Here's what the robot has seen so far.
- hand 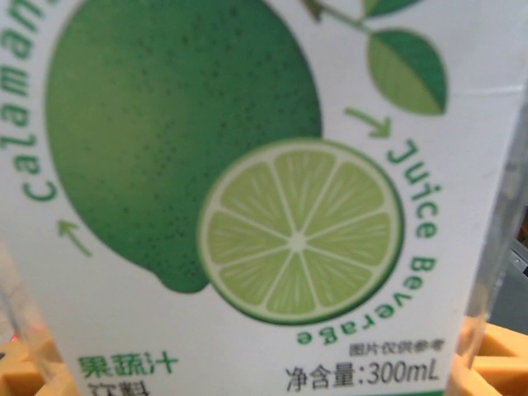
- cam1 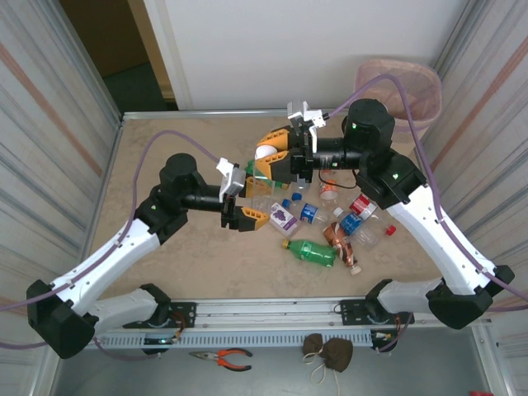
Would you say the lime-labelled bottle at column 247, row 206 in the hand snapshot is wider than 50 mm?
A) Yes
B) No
B)
